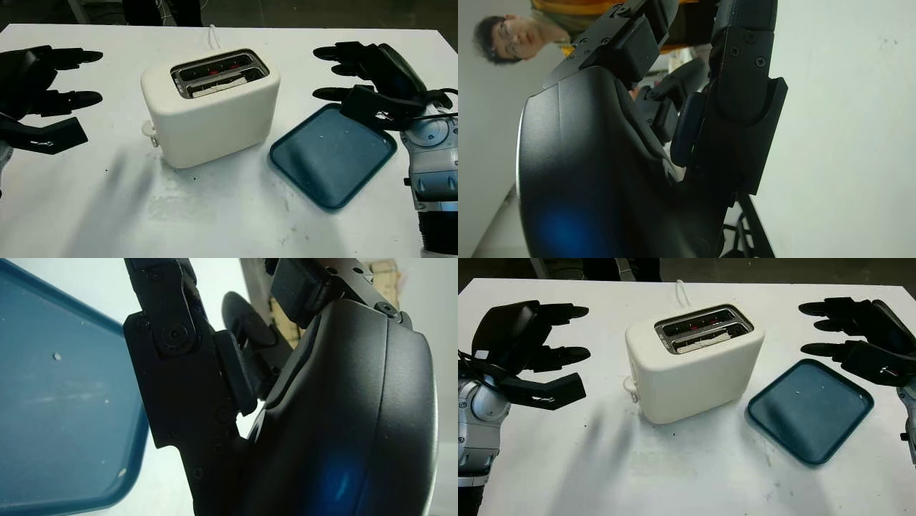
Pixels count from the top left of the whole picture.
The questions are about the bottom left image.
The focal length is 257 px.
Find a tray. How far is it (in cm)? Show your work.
Pixel: (49, 415)
Edges: (68, 295), (68, 514)
Size in the image = 514 - 295 = 219 px
True size: about 18.2 cm
Depth = focal length * true size / size in the image = 257 * 18.2 / 219 = 21.4 cm
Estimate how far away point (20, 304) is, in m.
0.182
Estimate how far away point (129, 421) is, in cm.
27.1
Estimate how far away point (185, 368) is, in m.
0.072
